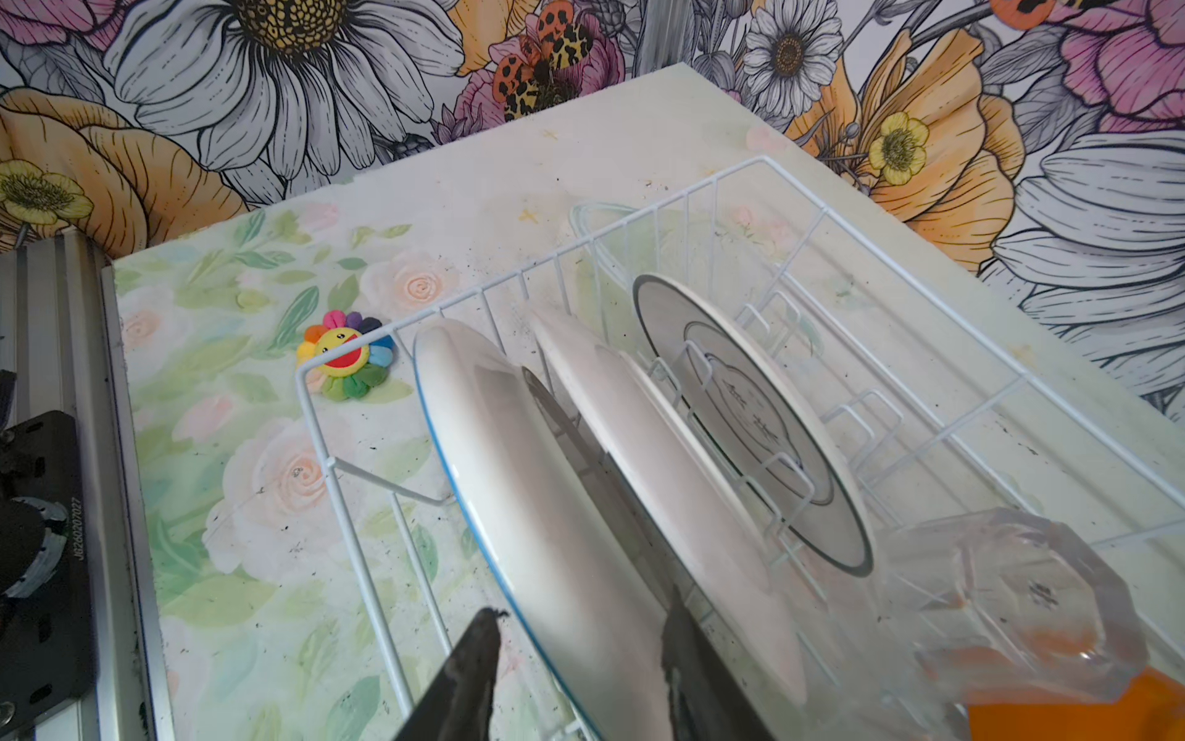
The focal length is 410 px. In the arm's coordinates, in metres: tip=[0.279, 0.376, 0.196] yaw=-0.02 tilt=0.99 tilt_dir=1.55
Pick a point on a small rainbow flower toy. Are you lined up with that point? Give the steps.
Small rainbow flower toy: pixel (347, 376)
Where the gripper would land if it went straight down: (575, 630)
Gap right in the picture ~ -0.178 m
Gap up in the picture ~ 0.169 m
Picture right, in the arm's axes = (cos(yaw), sin(yaw)) = (cos(-0.02), sin(-0.02)) = (1.000, -0.020)
Picture up, in the arm's axes = (-sin(yaw), cos(yaw)) = (0.020, 1.000)
Move = gap right * picture right + gap up * picture up = -0.178 * (1.000, -0.020) + 0.169 * (0.020, 1.000) = (-0.175, 0.173) m
New position = tip + move = (0.279, 0.376) + (-0.175, 0.173) = (0.104, 0.549) m
Distance to move = sqrt((-0.175)**2 + 0.173**2) = 0.246 m
Lined up (within 0.02 m)? 0.246 >= 0.02, so no
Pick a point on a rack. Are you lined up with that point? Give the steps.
Rack: pixel (932, 430)
Where the gripper would land if it went straight down: (575, 630)
Gap right in the picture ~ 0.285 m
Gap up in the picture ~ 0.136 m
Picture right, in the arm's axes = (cos(yaw), sin(yaw)) = (cos(-0.02), sin(-0.02)) = (1.000, -0.020)
Picture up, in the arm's axes = (-sin(yaw), cos(yaw)) = (0.020, 1.000)
Move = gap right * picture right + gap up * picture up = 0.285 * (1.000, -0.020) + 0.136 * (0.020, 1.000) = (0.288, 0.130) m
New position = tip + move = (0.279, 0.376) + (0.288, 0.130) = (0.567, 0.506) m
Distance to move = sqrt(0.288**2 + 0.130**2) = 0.316 m
Lined up (within 0.02 m)? 0.316 >= 0.02, so no
